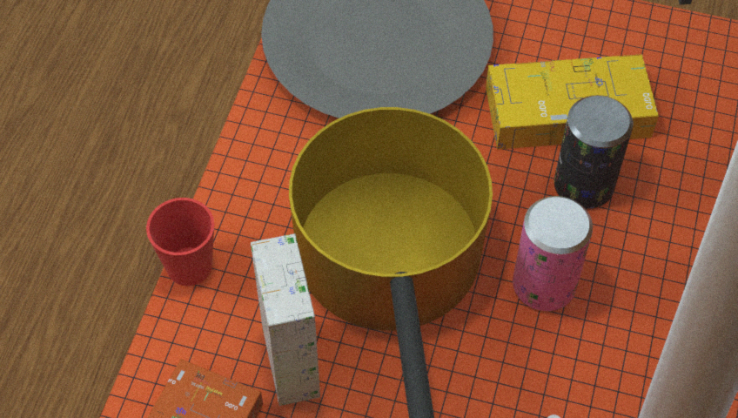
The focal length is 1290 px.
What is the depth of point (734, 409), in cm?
126.7
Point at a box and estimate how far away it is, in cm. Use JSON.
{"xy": [553, 89], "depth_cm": 142.9}
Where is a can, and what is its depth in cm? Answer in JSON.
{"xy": [593, 150], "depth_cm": 129.9}
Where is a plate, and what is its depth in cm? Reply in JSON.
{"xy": [377, 51], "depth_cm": 150.5}
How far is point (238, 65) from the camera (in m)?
2.449
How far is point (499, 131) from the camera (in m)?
1.410
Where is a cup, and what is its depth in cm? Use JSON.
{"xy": [181, 235], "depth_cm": 134.4}
